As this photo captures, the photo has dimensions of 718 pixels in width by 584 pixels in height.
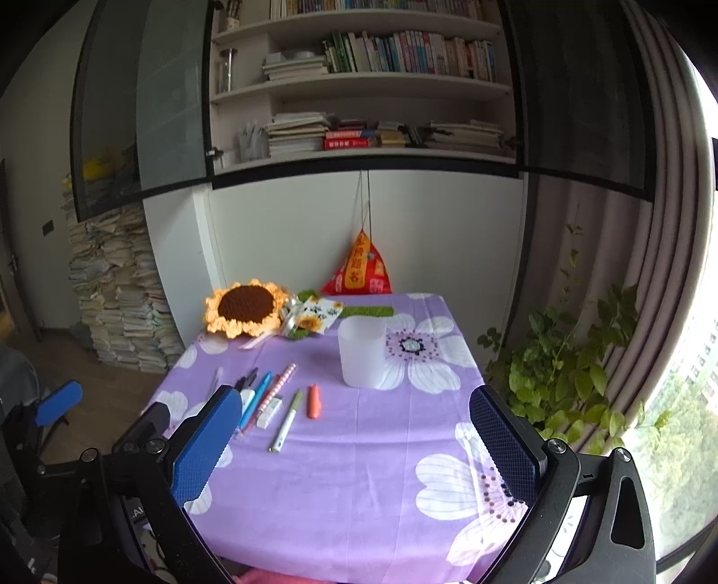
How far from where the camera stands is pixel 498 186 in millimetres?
742

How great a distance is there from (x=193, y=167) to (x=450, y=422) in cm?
95.2

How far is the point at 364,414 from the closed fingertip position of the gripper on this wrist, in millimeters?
276

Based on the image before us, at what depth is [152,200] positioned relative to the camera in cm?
69.2

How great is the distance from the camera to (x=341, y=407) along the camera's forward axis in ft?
1.281

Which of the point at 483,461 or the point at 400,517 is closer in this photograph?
the point at 400,517

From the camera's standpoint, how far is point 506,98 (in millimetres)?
638

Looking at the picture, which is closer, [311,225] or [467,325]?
[311,225]

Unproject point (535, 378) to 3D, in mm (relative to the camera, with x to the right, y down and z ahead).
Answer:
(433, 172, 555)

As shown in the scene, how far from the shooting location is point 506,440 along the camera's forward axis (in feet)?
0.251

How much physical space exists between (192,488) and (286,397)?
363mm

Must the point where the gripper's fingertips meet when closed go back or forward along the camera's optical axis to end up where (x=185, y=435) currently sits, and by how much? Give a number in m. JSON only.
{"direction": "back", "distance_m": 0.058}

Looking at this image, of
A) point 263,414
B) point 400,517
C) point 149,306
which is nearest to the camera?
point 400,517

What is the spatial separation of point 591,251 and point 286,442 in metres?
0.828

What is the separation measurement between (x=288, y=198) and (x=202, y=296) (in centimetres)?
45.4

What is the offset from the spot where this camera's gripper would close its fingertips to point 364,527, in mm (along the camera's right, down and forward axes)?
(7, 200, 100)

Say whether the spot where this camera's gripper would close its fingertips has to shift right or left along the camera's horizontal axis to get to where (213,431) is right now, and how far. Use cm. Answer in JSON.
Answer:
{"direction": "left", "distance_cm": 5.3}

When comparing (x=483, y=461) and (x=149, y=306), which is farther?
(x=149, y=306)

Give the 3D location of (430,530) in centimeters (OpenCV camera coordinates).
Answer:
(7.9, 23.9, 21.7)

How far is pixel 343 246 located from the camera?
851 mm

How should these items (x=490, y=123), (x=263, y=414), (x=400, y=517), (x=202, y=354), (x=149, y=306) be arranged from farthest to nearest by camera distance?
1. (x=149, y=306)
2. (x=490, y=123)
3. (x=202, y=354)
4. (x=263, y=414)
5. (x=400, y=517)

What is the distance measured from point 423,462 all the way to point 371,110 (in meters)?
1.145

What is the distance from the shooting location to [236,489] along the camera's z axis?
0.264m

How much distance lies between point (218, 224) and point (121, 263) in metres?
0.599

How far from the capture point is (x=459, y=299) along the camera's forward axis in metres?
0.933

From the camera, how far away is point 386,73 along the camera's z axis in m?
0.612

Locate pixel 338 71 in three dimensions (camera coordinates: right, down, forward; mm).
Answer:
(-61, -802, 689)
